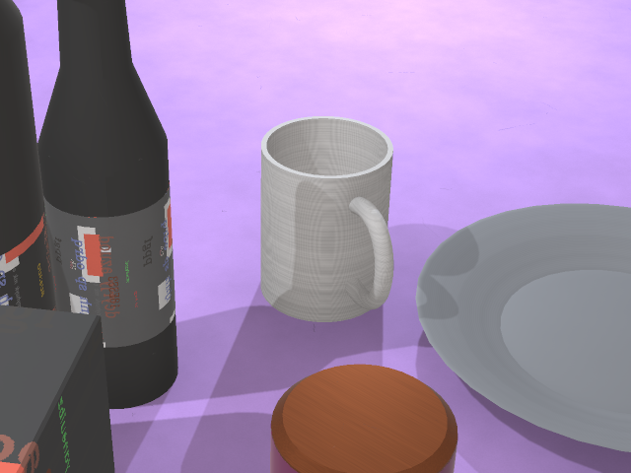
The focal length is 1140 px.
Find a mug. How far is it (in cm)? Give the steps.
Position in the image: (325, 218)
Endpoints: (326, 116), (326, 321)
Span in pixels = 321 − 116 = 205 px
Physical span ≈ 11.8 cm
Depth = focal length × physical span / span in pixels = 1140 × 11.8 / 205 = 65.6 cm
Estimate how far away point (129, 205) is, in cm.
52.1
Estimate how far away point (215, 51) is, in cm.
96.6
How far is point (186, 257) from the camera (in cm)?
70.1
